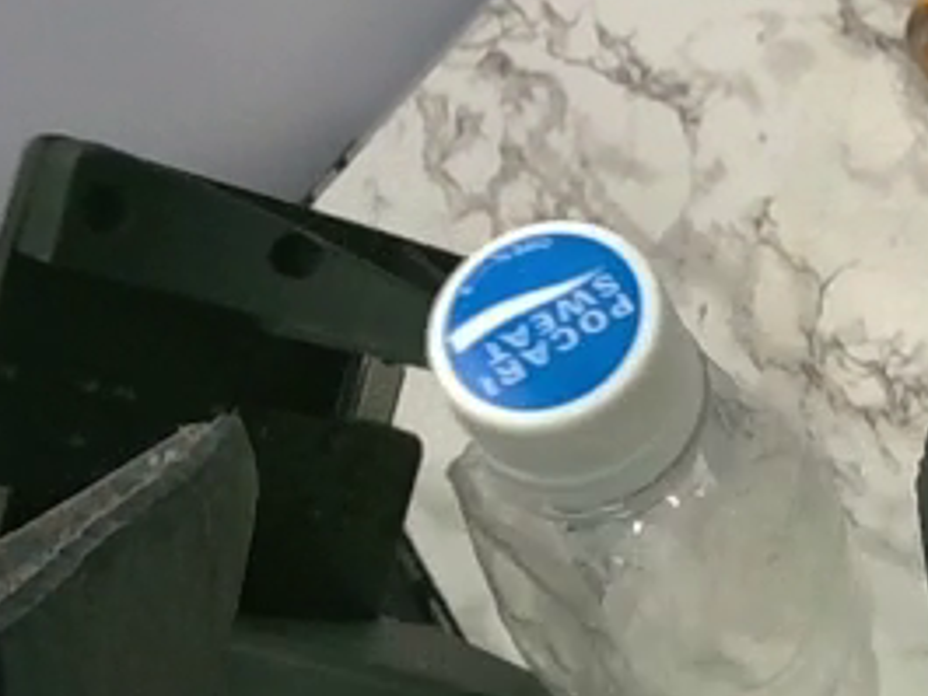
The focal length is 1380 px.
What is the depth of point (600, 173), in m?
0.650
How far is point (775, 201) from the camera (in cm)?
58.1
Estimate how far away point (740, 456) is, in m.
0.181
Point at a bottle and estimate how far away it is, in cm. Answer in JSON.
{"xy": [660, 536], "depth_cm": 17.8}
